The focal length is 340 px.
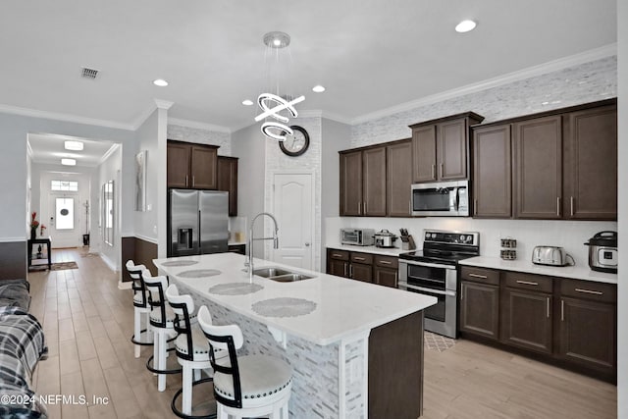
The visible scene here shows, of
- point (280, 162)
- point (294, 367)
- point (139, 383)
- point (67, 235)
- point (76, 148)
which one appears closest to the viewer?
point (294, 367)

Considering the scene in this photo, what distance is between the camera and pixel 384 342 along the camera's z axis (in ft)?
6.36

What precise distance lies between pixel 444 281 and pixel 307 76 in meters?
2.79

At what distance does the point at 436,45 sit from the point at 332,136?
2471 mm

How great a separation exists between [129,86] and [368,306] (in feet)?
13.3

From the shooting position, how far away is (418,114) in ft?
15.7

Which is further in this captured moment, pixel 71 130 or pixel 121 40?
pixel 71 130

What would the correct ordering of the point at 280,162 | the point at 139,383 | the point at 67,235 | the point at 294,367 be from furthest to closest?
the point at 67,235, the point at 280,162, the point at 139,383, the point at 294,367

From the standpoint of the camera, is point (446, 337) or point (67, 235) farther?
point (67, 235)

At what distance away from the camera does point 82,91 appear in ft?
14.2

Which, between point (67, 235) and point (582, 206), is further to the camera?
point (67, 235)

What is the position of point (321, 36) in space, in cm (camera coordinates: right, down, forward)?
(6, -152, 296)

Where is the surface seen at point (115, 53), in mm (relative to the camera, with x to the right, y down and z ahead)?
(-1946, -1528, 3293)

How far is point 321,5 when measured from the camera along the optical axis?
252 cm

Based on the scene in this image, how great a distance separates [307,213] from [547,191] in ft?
10.2

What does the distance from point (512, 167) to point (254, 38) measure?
2897 millimetres

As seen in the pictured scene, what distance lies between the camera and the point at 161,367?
8.63ft

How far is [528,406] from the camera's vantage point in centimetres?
248

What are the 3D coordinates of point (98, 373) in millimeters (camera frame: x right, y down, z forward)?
(-1891, 1439, 2953)

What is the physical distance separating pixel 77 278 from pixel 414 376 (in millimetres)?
7448

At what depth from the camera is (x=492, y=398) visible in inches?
102

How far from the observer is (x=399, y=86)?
419cm

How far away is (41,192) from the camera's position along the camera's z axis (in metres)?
11.3
